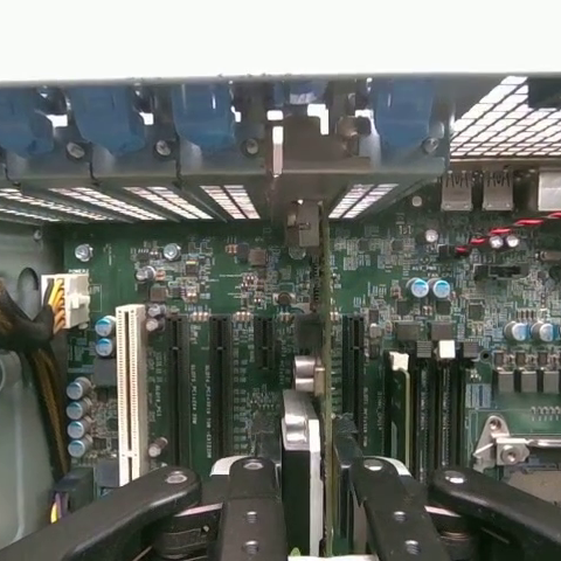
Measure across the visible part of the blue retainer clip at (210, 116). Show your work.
True size ~ 1.2 cm
Edge pixels: (173, 120), (232, 114)
Apparent size = sqrt((232 - 173)**2 + (120 - 114)**2) = 59 px
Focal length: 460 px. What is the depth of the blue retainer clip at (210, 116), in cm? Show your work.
Depth = focal length * true size / apparent size = 460 * 1.2 / 59 = 9.4 cm
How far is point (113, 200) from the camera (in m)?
0.14
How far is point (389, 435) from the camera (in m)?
0.21
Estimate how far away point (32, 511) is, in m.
0.20
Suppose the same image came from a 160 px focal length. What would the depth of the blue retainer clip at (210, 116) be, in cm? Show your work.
Depth = focal length * true size / apparent size = 160 * 1.2 / 59 = 3.3 cm
